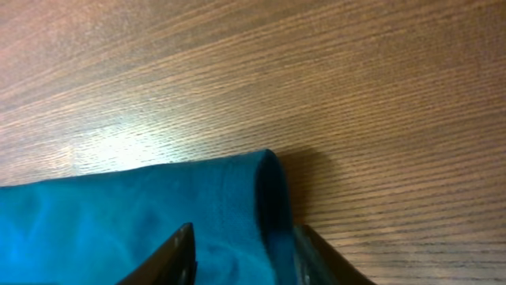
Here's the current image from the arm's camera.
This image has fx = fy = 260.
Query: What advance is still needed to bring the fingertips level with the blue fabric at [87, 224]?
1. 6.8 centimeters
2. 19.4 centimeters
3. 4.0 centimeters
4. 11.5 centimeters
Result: 1. 6.8 centimeters
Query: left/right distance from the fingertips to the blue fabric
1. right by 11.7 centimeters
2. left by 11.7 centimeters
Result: 2. left by 11.7 centimeters
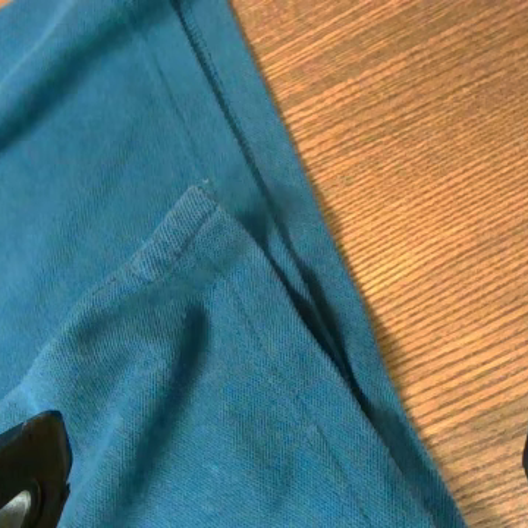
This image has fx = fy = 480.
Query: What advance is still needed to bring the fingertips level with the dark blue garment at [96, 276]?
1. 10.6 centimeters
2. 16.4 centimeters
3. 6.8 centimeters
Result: 1. 10.6 centimeters
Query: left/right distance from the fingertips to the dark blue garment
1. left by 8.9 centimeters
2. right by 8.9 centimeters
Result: 1. left by 8.9 centimeters
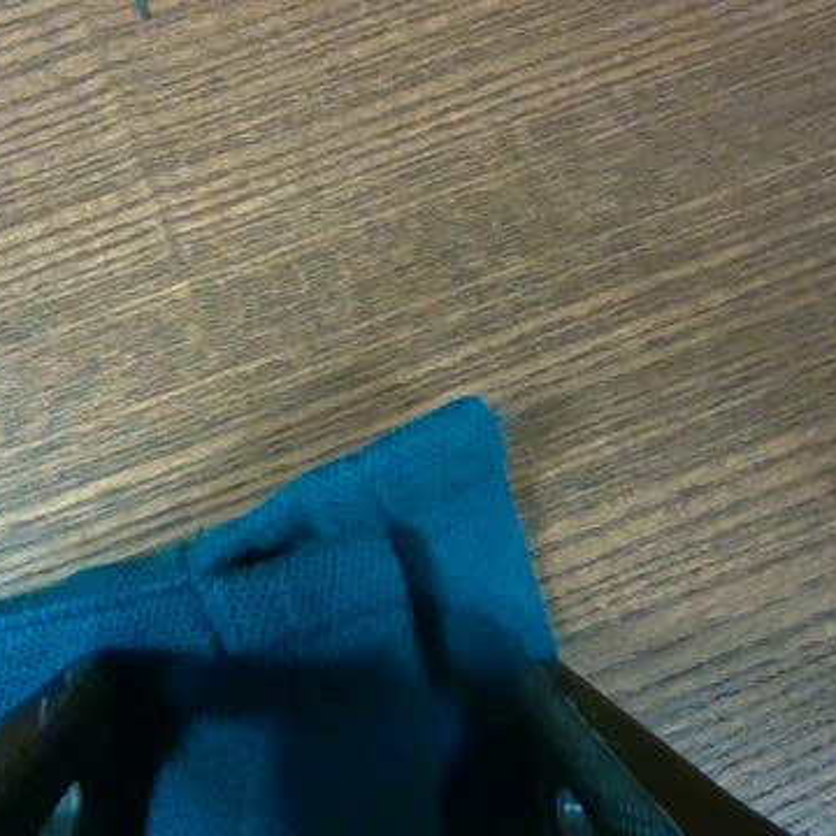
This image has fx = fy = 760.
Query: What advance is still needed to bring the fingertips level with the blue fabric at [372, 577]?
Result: 1.4 centimeters
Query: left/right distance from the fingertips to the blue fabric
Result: right by 0.6 centimeters
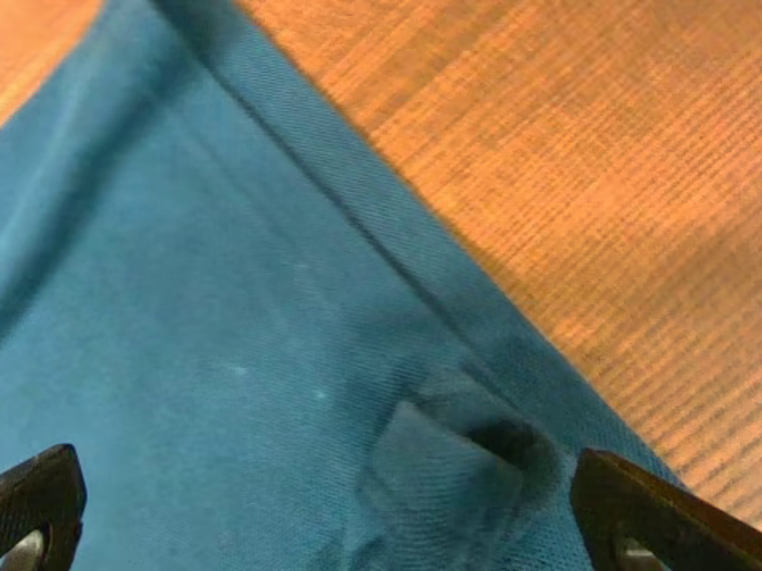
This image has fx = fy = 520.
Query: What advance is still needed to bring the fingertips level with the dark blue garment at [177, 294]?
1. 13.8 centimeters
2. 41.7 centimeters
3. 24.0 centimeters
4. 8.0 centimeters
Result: 4. 8.0 centimeters
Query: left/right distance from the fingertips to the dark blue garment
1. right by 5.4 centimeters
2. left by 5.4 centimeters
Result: 2. left by 5.4 centimeters
